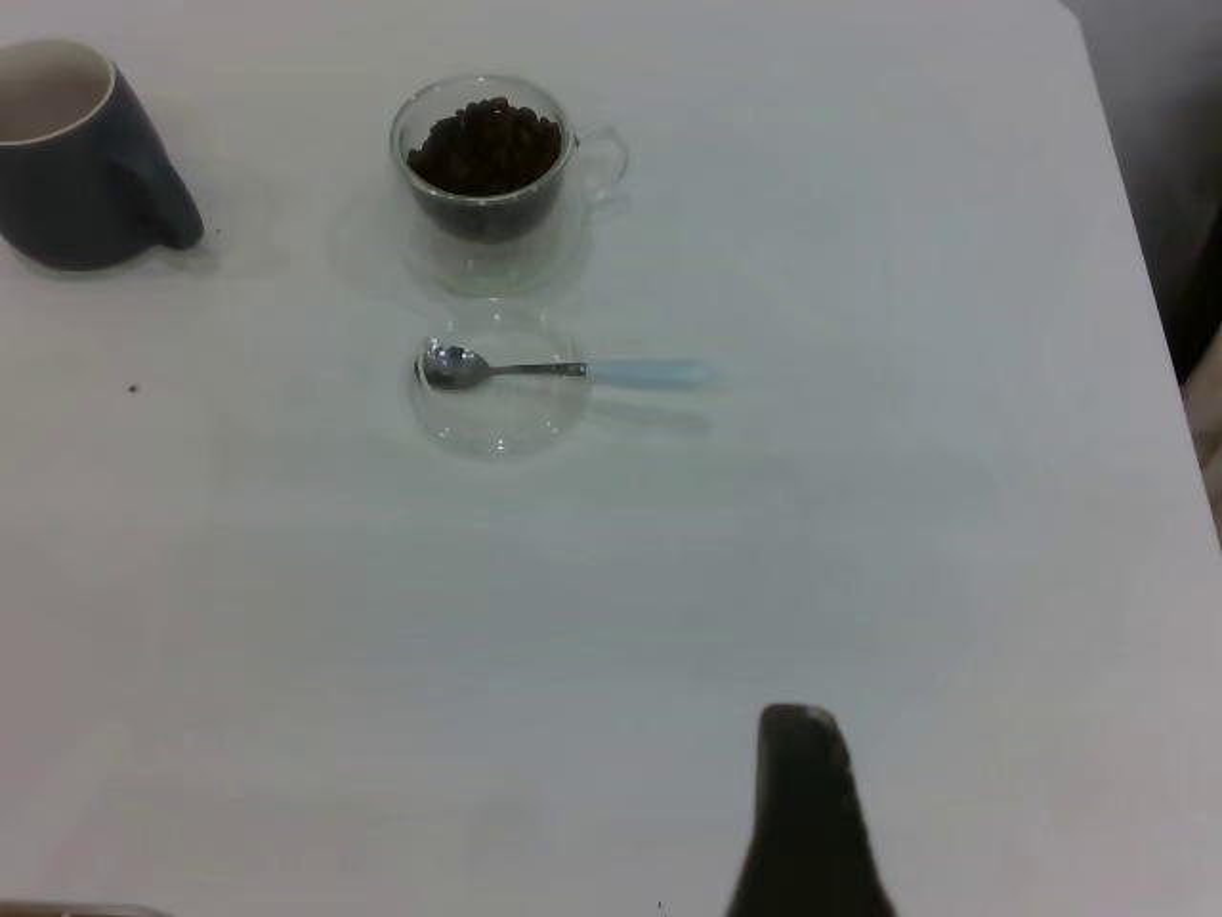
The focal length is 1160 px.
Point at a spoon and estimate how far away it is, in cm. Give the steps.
Position in the image: (451, 367)
Endpoints: (417, 362), (694, 386)
Apparent size = sqrt((694 - 417)^2 + (386 - 362)^2) = 278 px
Actual size: about 13.7 cm
Distance = focal length * actual size / apparent size = 1160 * 13.7 / 278 = 57.2 cm
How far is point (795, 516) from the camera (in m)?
0.535
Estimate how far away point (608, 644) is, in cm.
50.1
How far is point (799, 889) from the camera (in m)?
0.089
